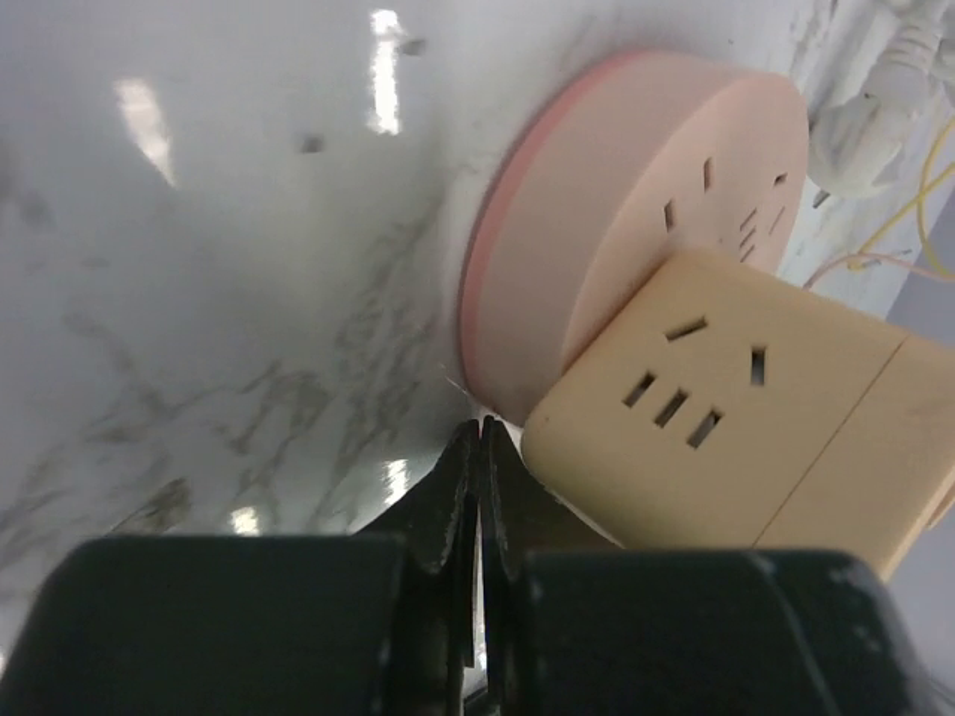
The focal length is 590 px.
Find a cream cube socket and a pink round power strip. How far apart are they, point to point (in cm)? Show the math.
Cream cube socket: pixel (740, 410), depth ≈ 10.6 cm
Pink round power strip: pixel (664, 152), depth ≈ 10.6 cm
Offset across the image ≈ 4.9 cm
Depth offset = 10.6 - 10.6 = 0.0 cm
Total distance = √(offset across the image² + depth offset²) = √(4.9² + 0.0²) = 4.9 cm
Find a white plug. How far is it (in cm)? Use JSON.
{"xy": [860, 134], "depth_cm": 19.4}
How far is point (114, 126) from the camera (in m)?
0.069
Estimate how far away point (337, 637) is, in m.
0.031
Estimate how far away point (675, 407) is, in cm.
11.2
